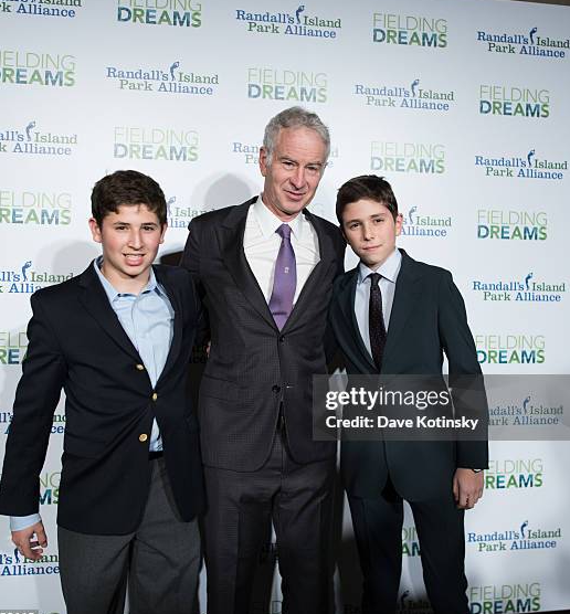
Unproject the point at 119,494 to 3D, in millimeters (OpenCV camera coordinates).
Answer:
(-455, 516, 1751)

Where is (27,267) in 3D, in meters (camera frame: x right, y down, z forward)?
(-1.03, -0.16, 2.52)

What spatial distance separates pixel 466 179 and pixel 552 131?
1.65ft

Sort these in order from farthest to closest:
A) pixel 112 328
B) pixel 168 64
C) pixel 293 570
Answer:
pixel 168 64, pixel 293 570, pixel 112 328

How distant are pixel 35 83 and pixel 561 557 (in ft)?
10.1

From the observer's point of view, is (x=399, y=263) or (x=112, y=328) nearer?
(x=112, y=328)

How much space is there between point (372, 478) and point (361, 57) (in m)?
1.78

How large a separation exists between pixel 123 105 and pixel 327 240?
1066mm

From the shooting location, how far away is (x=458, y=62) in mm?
2836

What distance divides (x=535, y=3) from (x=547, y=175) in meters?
0.80

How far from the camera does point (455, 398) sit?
215 cm

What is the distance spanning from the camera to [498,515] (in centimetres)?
288

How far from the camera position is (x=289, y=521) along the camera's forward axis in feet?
6.67

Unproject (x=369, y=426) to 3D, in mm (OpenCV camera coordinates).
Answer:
(275, 390, 2074)

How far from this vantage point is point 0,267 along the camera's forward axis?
98.4 inches

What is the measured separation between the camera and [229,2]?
2.62 metres

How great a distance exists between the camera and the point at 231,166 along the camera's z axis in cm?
263

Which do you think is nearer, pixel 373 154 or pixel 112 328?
pixel 112 328

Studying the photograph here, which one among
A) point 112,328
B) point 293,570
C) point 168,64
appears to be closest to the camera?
point 112,328

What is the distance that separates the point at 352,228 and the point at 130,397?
2.88 feet

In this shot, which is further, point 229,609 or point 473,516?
point 473,516

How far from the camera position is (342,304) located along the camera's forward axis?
83.3 inches

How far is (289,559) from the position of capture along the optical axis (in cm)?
206
